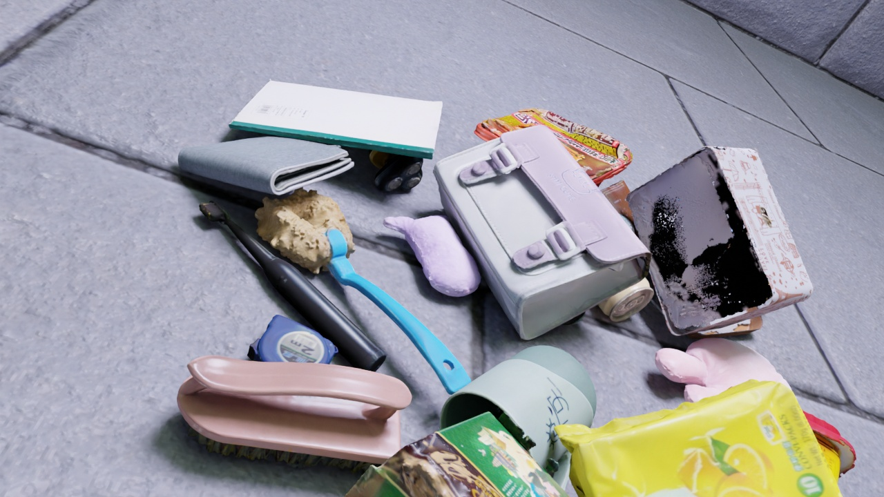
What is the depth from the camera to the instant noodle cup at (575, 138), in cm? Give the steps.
Edges: (489, 118), (623, 169)
Physical size parallel to the image plane ≈ 18.4 cm
Apparent size = √((623 − 489)² + (169 − 118)²) = 143 px
Focal length ≈ 630 px
Distance from the camera = focal length × physical size / apparent size = 630 × 18.4 / 143 = 81.1 cm
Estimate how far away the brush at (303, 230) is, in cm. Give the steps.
Edges: (260, 207), (470, 381)
Physical size parallel to the image plane ≈ 23.2 cm
Apparent size = √((470 − 260)² + (381 − 207)²) = 273 px
Distance from the camera = focal length × physical size / apparent size = 630 × 23.2 / 273 = 53.5 cm
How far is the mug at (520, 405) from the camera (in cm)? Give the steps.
Edges: (442, 407), (569, 470)
Physical size parallel to the image plane ≈ 10.9 cm
Apparent size = √((569 − 442)² + (470 − 407)²) = 142 px
Distance from the camera = focal length × physical size / apparent size = 630 × 10.9 / 142 = 48.4 cm
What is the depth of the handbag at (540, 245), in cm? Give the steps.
Edges: (492, 139), (590, 309)
Physical size parallel to the image plane ≈ 19.8 cm
Apparent size = √((590 − 492)² + (309 − 139)²) = 196 px
Distance from the camera = focal length × physical size / apparent size = 630 × 19.8 / 196 = 63.6 cm
